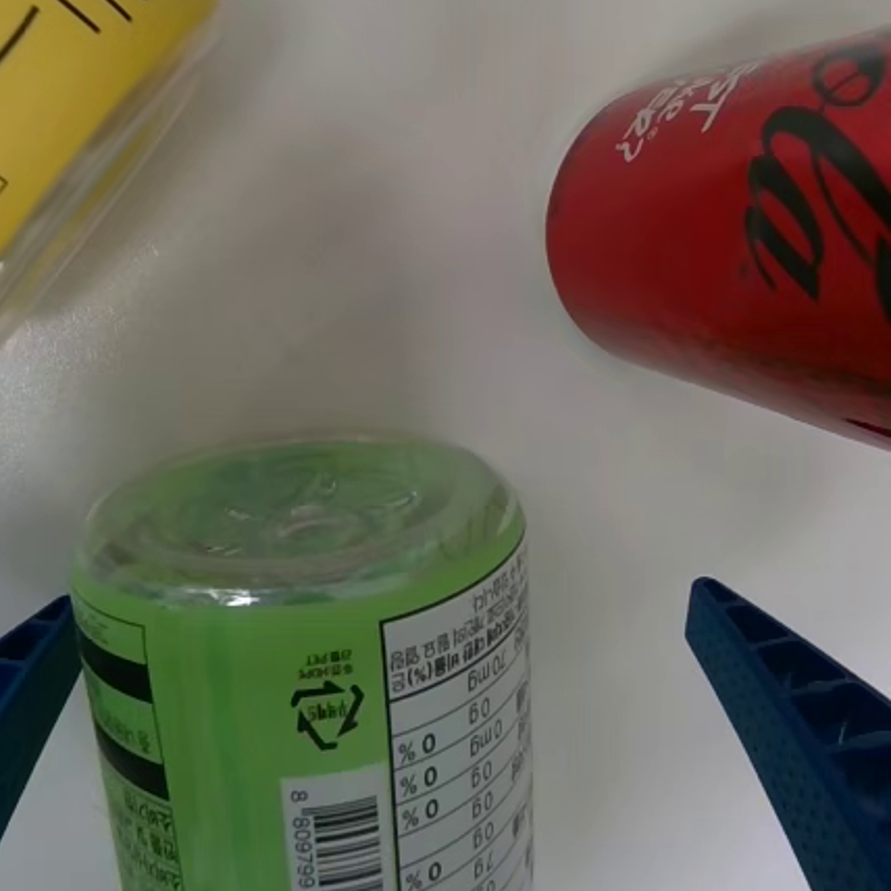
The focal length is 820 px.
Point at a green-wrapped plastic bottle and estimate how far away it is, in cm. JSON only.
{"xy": [309, 748], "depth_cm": 9.0}
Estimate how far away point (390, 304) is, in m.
0.148
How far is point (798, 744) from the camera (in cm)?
10.1
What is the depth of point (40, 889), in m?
0.155
